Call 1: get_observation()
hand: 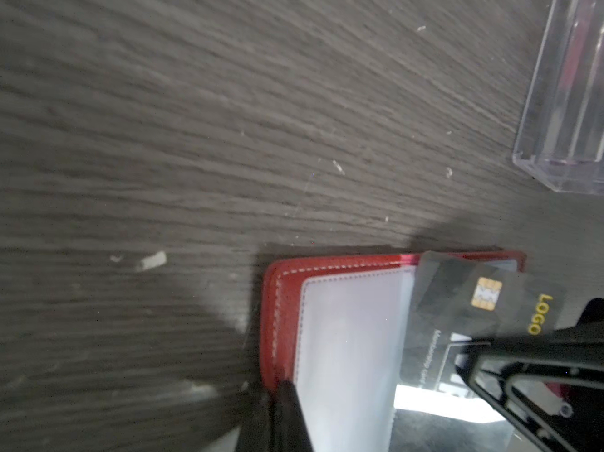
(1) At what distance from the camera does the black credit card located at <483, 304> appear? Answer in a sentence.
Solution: From the lens, the black credit card located at <483, 304> is about 12.1 centimetres away.
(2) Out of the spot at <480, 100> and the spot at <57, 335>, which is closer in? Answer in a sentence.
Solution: Comparing the spot at <480, 100> and the spot at <57, 335>, the smaller distance from the camera belongs to the spot at <57, 335>.
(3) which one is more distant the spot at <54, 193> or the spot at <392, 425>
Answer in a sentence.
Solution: Of the spot at <54, 193> and the spot at <392, 425>, the more remote from the camera is the spot at <392, 425>.
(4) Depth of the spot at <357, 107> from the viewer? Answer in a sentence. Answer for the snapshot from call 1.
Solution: The distance between the lens and the spot at <357, 107> is 10.1 centimetres.
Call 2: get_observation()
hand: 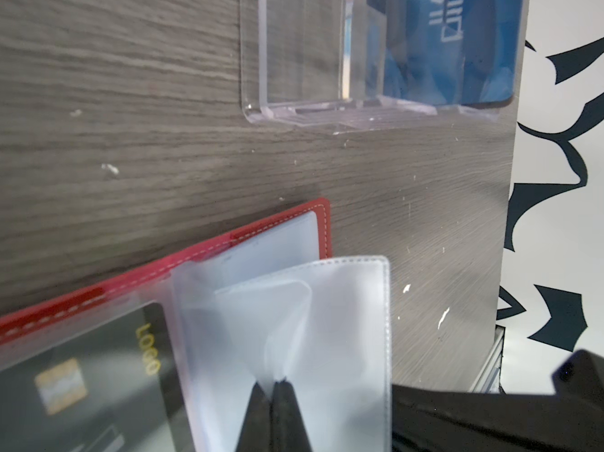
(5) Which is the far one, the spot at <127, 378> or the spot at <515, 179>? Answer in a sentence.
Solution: Of the spot at <127, 378> and the spot at <515, 179>, the more distant from the viewpoint is the spot at <515, 179>.
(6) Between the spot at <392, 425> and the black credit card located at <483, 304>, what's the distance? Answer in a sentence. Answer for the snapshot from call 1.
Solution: The Euclidean distance from the spot at <392, 425> to the black credit card located at <483, 304> measures 5.7 centimetres.
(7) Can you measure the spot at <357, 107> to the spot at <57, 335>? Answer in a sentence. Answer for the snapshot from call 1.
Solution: distance from the spot at <357, 107> to the spot at <57, 335> is roughly 10.0 centimetres
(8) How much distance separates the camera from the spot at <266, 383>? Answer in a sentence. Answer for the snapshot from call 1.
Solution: The spot at <266, 383> lies at roughly 9.1 centimetres from the camera.
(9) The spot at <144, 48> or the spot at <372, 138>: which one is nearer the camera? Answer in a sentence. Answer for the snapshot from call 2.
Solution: When the spot at <144, 48> and the spot at <372, 138> are compared by distance to the camera, the closer is the spot at <144, 48>.
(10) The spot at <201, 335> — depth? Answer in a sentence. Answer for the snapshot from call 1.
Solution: The estimated depth of the spot at <201, 335> from the camera is 8.2 centimetres.
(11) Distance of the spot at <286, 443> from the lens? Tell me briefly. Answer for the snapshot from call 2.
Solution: The spot at <286, 443> sits 6.8 centimetres from the camera.
